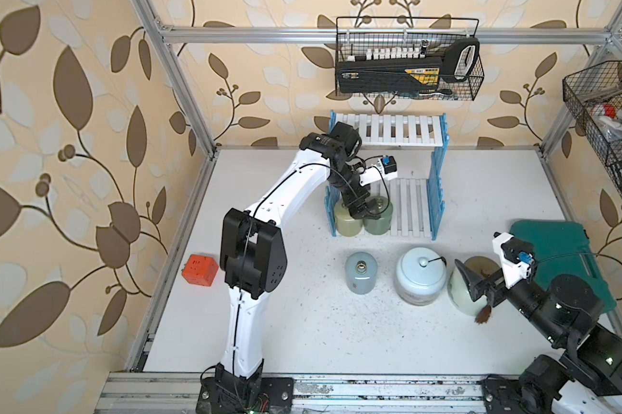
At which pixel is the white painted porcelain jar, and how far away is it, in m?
(420, 272), 0.822 m
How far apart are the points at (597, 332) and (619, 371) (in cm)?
5.7
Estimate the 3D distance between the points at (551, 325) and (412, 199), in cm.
56.4
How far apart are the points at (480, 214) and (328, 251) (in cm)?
46.5
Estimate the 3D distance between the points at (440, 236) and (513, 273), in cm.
41.4
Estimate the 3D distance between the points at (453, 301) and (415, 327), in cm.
11.4
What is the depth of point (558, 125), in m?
1.164
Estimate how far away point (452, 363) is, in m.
0.807
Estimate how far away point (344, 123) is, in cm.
76.1
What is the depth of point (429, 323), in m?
0.858
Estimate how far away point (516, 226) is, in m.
0.986
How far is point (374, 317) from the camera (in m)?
0.868
